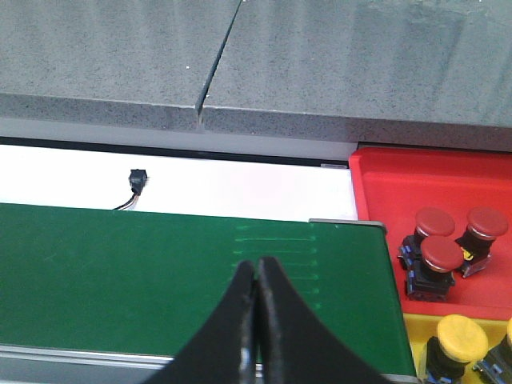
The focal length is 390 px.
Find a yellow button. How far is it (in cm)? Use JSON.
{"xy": [462, 339], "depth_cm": 30.8}
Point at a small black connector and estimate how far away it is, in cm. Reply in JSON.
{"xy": [138, 176], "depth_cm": 53.7}
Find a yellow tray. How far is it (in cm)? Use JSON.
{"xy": [420, 326], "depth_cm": 37.5}
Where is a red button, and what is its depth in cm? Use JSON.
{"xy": [442, 252], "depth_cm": 36.8}
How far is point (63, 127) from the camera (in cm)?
57.9
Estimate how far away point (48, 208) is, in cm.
41.5
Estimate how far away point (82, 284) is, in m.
0.349
